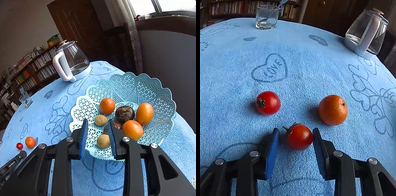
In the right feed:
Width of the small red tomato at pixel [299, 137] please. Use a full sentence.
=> The width across the small red tomato at pixel [299, 137] works out to 2.6 cm.
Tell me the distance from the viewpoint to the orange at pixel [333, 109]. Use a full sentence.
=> The z-distance from the camera to the orange at pixel [333, 109] is 13.4 cm.
